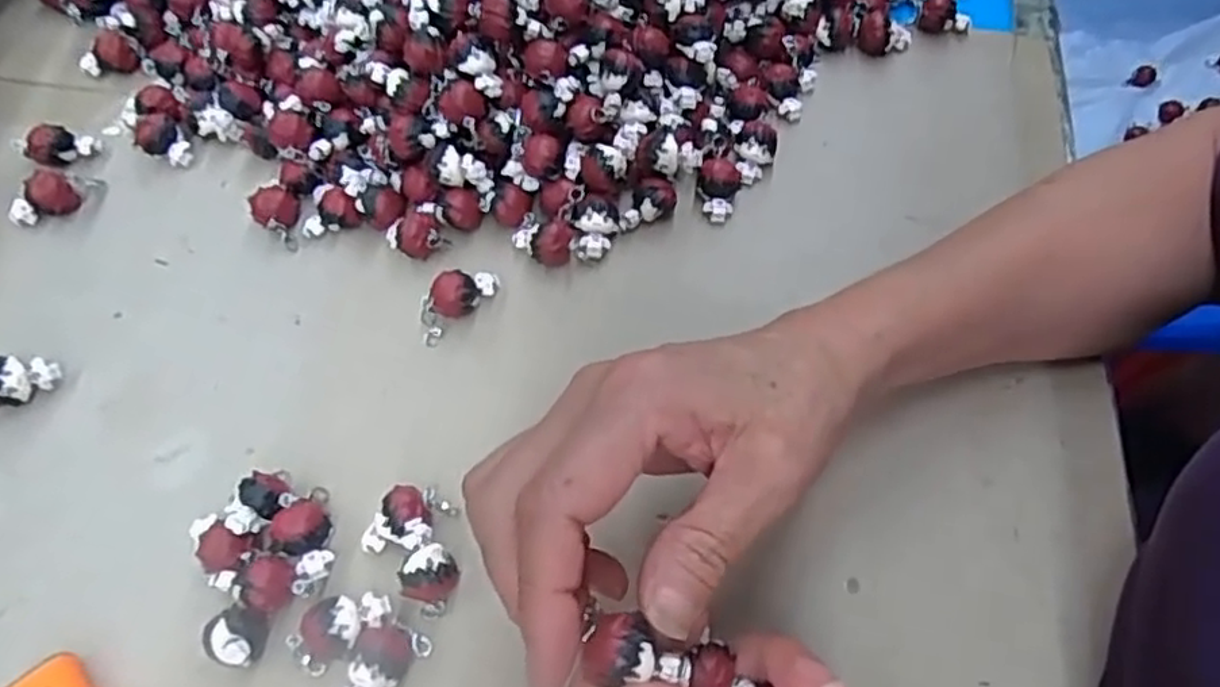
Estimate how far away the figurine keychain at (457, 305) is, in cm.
35.9
